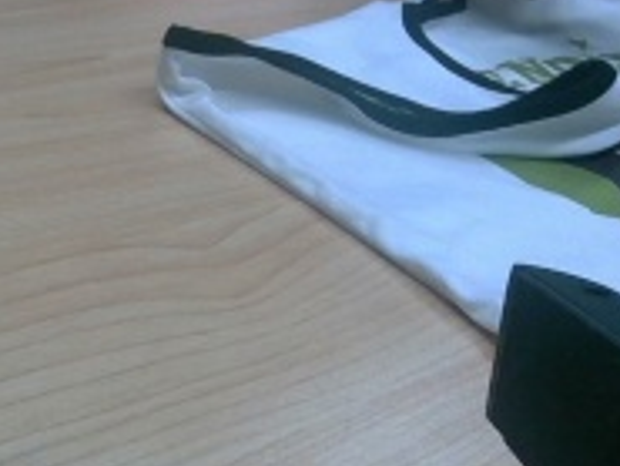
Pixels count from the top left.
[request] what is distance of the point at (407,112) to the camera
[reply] approx. 299mm
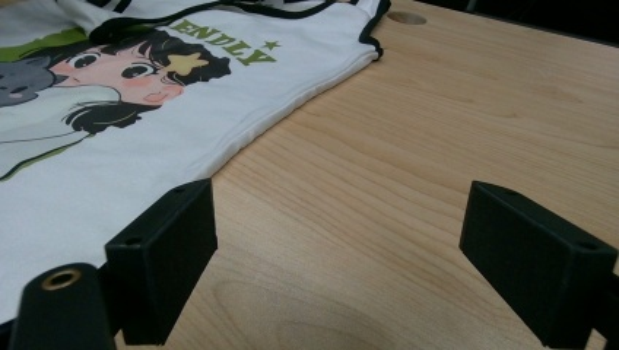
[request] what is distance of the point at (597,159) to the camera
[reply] approx. 206mm
